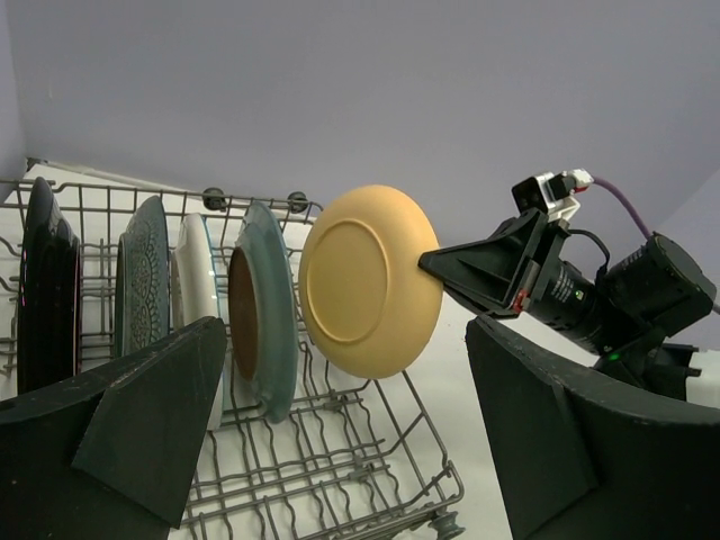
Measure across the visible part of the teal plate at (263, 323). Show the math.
Actual span ≈ 21.1 cm
Edge pixels: (254, 201), (271, 421)
Span in the image = sqrt((271 - 254)^2 + (421 - 201)^2) = 221 px
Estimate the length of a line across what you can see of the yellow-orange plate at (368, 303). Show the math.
Actual span ≈ 17.8 cm
Edge pixels: (370, 186), (370, 377)
Span in the image = 377 - 186 = 191 px
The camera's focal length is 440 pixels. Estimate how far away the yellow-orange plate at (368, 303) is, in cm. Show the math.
Depth = focal length * actual span / span in the image = 440 * 17.8 / 191 = 41.0 cm
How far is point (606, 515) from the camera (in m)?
0.070
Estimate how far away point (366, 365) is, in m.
0.407
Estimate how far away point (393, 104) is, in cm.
68.4
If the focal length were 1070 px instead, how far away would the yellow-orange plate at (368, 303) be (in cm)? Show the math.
Depth = focal length * actual span / span in the image = 1070 * 17.8 / 191 = 99.7 cm
